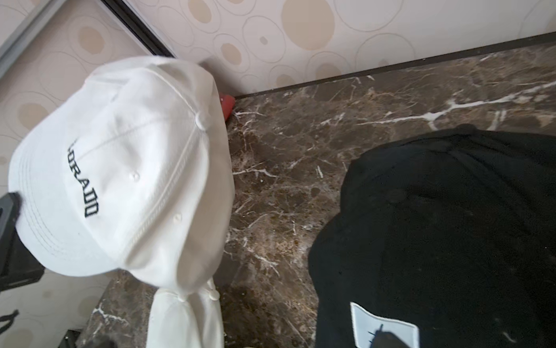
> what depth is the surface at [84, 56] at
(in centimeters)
~62.1 centimeters
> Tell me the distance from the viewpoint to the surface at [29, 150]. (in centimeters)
~23.2 centimeters
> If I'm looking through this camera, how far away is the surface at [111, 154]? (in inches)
~7.7 inches
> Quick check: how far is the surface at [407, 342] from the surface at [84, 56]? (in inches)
~31.9 inches
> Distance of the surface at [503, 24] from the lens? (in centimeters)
~41.2 centimeters
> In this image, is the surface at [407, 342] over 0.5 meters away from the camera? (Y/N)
N
